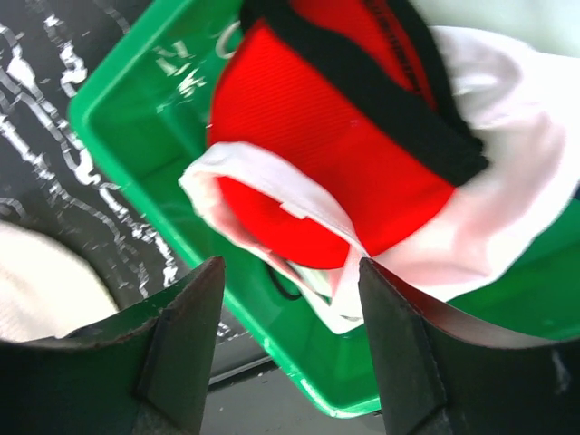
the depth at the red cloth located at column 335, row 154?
About 15.6 cm from the camera.
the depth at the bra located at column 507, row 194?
About 14.6 cm from the camera.
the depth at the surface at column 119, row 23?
About 21.6 cm from the camera.
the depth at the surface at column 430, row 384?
About 7.4 cm from the camera.
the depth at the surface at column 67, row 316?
About 30.9 cm from the camera.
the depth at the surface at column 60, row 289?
About 29.9 cm from the camera.
